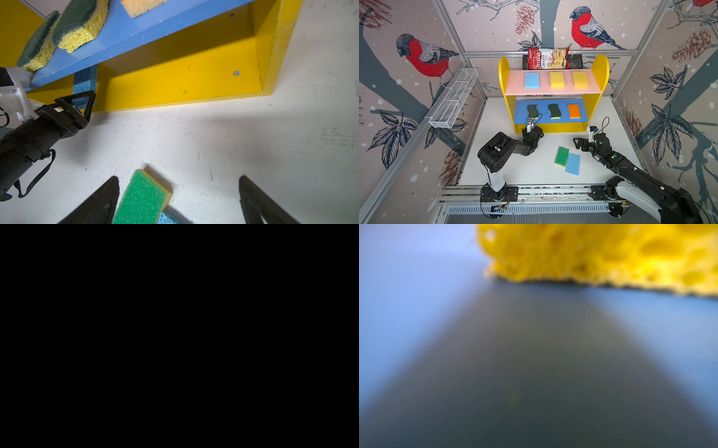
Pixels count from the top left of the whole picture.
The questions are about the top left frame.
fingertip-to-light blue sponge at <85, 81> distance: 0.342 m.
